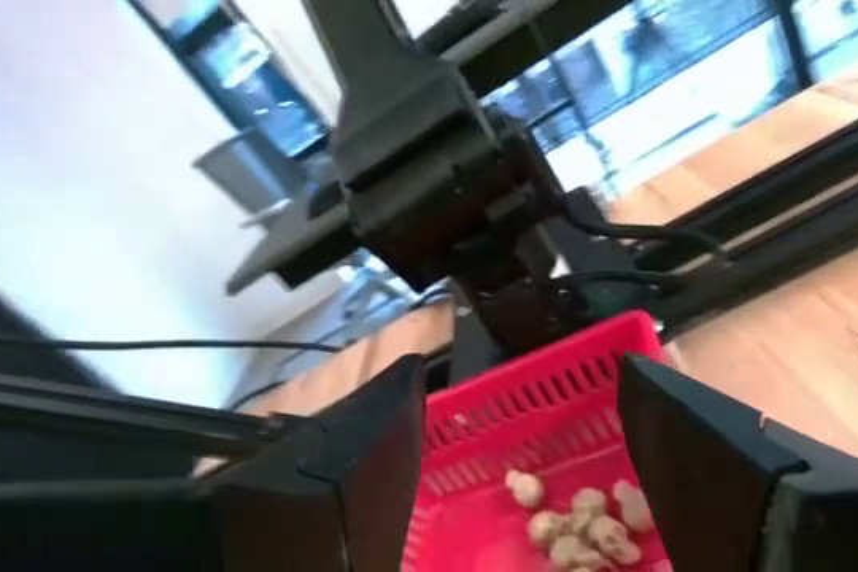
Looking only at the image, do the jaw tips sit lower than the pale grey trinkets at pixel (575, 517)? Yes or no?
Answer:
No
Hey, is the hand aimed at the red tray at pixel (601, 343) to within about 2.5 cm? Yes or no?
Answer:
No
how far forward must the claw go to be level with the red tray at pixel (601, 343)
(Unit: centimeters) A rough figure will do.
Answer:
About 9 cm
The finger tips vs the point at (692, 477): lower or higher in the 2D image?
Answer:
Higher
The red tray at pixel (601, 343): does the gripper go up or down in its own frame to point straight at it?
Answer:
Down
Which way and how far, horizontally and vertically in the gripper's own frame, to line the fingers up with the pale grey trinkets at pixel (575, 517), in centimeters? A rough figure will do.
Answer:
3 cm to the right; 10 cm down
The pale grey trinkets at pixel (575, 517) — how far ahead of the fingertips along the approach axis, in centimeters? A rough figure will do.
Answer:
About 6 cm
